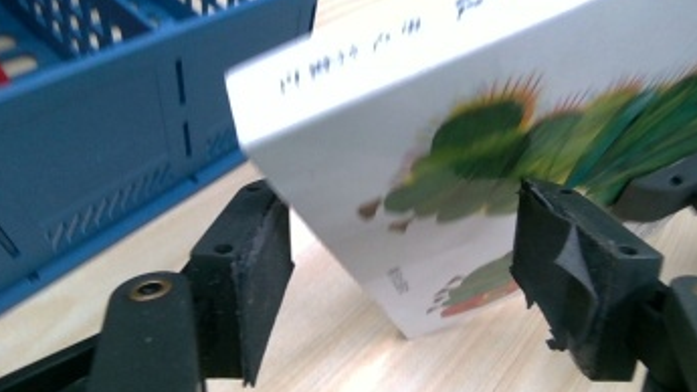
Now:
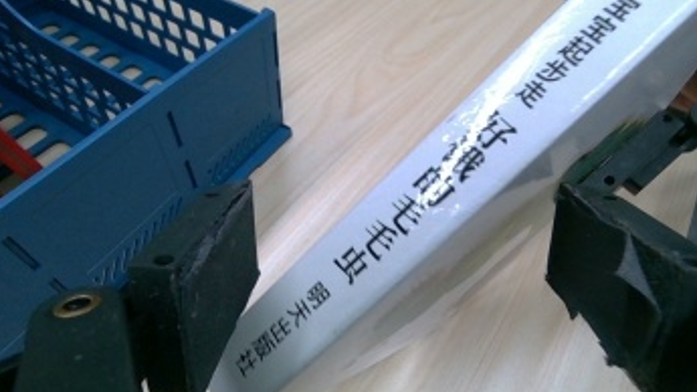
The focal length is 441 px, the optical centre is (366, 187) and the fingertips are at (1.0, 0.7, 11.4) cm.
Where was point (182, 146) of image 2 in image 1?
[184, 104]
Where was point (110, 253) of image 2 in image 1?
[71, 206]
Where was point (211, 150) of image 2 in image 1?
[215, 118]
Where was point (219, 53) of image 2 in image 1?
[248, 11]
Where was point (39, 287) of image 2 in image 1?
out of view
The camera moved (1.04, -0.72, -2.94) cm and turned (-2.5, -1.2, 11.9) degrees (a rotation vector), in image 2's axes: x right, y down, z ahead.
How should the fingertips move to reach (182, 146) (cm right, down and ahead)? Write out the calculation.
In image 1: (184, 104)
Lens distortion: small
Corrected for the turn = (184, 104) rotated by (2.5, 1.2, -11.9) degrees = (178, 123)
Parallax in y = 123 - 146 = -23 px
Pixels from centre = 123 - 187 = -64 px
Depth = (focal length * move down - pixels from centre * move ahead) / parallax = (441 * (-0.72) - (-64) * (-2.94)) / (-23) = (-317.52 - 188.16) / (-23) = -505.68 / (-23) = 22.0 cm
Right of the camera = (x - centre x) * depth / focal length = (182 - 366) * 22.0 / 441 = -9.2 cm
Down from the camera = (y - centre y) * depth / focal length = (146 - 187) * 22.0 / 441 = -2.0 cm
From the fingertips = (right, down, depth) - fingertips = (-9.2, -2.0, 22.0) - (1.0, 0.7, 11.4) = (-10.2, -2.7, 10.6) cm
Would the fingertips close on that exact spot? no
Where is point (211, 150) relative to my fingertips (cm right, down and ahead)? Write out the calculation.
In image 1: (215, 118)
Lens distortion: small
Corrected for the turn = (215, 118) rotated by (2.5, 1.2, -11.9) degrees = (211, 131)
Parallax in y = 131 - 150 = -19 px
Pixels from centre = 131 - 187 = -56 px
Depth = (focal length * move down - pixels from centre * move ahead) / parallax = (441 * (-0.72) - (-56) * (-2.94)) / (-19) = (-317.52 - 164.64) / (-19) = -482.16 / (-19) = 25.4 cm
Right of the camera = (x - centre x) * depth / focal length = (211 - 366) * 25.4 / 441 = -8.9 cm
Down from the camera = (y - centre y) * depth / focal length = (150 - 187) * 25.4 / 441 = -2.1 cm
From the fingertips = (right, down, depth) - fingertips = (-8.9, -2.1, 25.4) - (1.0, 0.7, 11.4) = (-9.9, -2.8, 14.0) cm
Would the fingertips close on that exact spot? no
